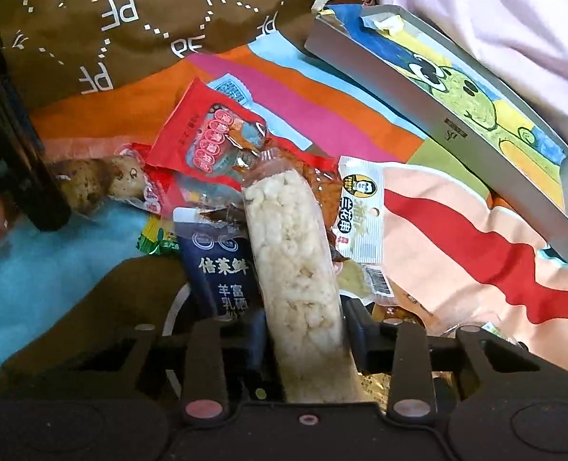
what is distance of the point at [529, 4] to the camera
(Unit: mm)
340
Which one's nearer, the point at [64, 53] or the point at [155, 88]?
point at [64, 53]
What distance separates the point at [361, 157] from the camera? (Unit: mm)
264
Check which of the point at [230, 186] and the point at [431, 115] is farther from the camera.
point at [431, 115]
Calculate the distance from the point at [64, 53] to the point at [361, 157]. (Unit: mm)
238
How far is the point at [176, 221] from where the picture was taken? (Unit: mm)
182
